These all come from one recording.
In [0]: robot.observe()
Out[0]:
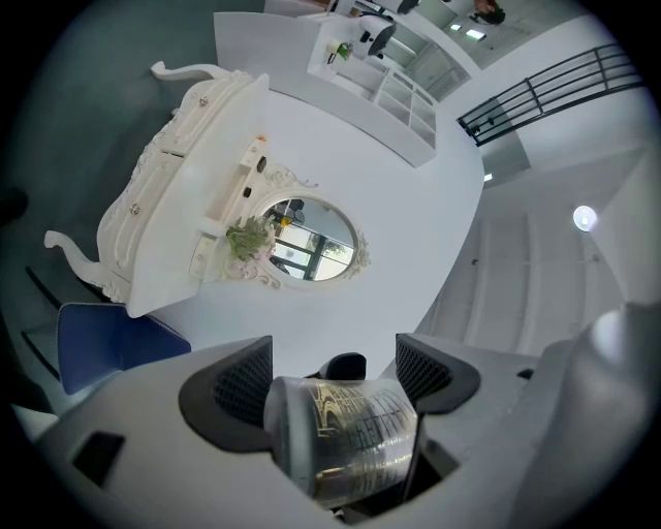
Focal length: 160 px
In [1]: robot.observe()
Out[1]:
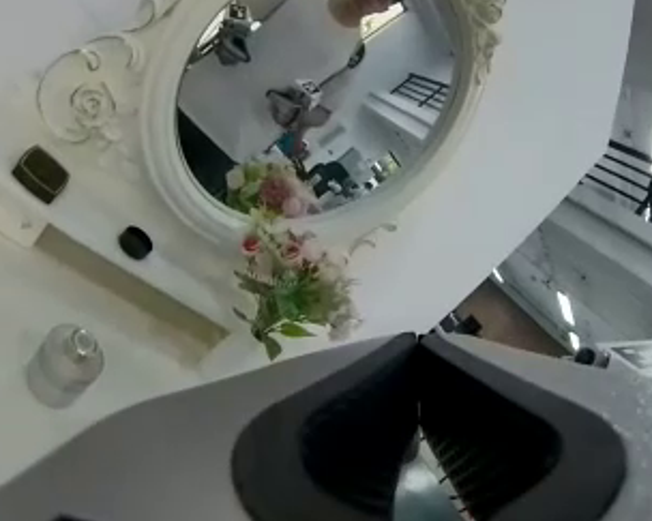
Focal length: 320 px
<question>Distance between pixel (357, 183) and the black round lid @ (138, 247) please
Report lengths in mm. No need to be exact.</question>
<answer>394</answer>
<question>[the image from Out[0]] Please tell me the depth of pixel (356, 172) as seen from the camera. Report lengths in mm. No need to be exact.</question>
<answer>953</answer>
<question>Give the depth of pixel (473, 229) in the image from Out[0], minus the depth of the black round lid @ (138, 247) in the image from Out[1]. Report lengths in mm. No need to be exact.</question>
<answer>3028</answer>
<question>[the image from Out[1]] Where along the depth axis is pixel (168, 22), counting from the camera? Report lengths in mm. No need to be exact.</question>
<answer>350</answer>
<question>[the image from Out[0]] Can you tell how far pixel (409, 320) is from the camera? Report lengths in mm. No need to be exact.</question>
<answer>1066</answer>
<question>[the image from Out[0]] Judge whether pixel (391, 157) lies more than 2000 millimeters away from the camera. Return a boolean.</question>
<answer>false</answer>
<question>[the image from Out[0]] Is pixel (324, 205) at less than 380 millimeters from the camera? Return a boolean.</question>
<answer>false</answer>
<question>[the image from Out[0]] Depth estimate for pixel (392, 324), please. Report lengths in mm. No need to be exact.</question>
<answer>1003</answer>
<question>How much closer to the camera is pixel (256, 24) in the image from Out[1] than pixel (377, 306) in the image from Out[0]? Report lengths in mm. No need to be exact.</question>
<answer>549</answer>
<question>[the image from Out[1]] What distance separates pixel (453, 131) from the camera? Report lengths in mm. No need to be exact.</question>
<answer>568</answer>
